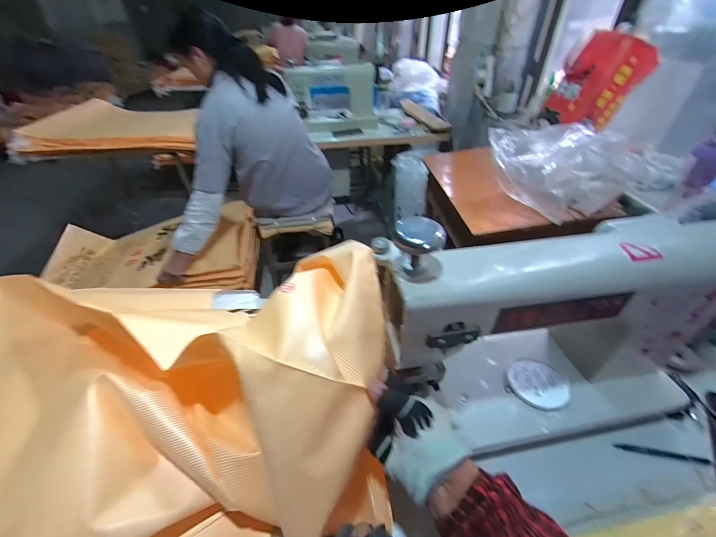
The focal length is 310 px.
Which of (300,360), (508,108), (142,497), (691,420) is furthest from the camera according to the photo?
(508,108)

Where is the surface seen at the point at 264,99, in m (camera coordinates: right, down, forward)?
(-0.327, -0.587, 1.078)

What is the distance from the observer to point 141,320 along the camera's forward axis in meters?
0.394

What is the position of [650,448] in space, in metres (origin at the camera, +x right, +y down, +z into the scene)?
(0.439, 0.270, 0.466)

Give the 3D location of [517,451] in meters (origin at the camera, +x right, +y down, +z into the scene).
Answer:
(0.245, 0.281, 0.475)

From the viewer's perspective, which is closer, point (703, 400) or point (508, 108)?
point (703, 400)

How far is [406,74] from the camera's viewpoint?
89.02 inches

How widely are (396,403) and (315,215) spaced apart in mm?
1183

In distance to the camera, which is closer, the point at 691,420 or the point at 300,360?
the point at 300,360

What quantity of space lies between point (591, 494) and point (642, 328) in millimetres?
240

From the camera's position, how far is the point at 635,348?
1.488 feet

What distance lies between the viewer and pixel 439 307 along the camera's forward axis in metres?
0.335

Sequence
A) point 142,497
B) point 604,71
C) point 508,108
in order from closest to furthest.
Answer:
point 142,497
point 604,71
point 508,108

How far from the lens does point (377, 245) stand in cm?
42.5

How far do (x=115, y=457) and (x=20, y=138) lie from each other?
183.1 centimetres

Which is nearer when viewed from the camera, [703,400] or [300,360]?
[300,360]

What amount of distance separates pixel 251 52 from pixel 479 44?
1428mm

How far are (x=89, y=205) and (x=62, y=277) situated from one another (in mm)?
516

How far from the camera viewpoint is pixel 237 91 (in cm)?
104.3

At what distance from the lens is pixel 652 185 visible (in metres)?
0.946

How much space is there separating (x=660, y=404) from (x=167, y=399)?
2.404ft

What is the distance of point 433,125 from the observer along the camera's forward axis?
176.0 cm

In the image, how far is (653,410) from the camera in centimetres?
49.1
